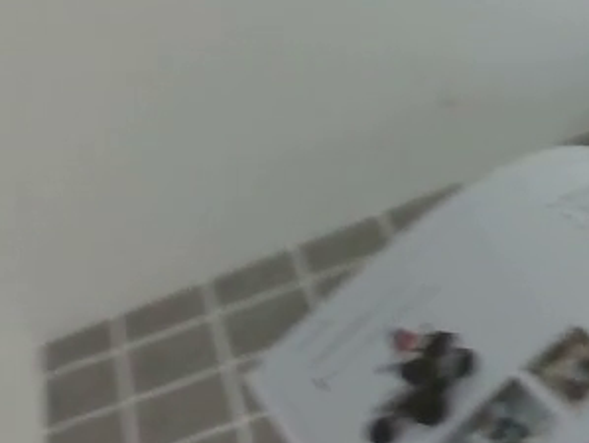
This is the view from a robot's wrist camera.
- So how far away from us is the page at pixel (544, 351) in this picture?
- about 45.9 centimeters
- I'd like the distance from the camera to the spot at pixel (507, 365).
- about 46.4 centimeters
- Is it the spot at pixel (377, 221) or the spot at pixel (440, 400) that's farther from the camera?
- the spot at pixel (377, 221)
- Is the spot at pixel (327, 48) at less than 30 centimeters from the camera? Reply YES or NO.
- NO
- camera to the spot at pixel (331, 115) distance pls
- about 57.9 centimeters
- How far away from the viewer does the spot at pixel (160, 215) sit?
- about 58.7 centimeters
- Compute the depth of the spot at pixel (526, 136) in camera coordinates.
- about 61.2 centimeters
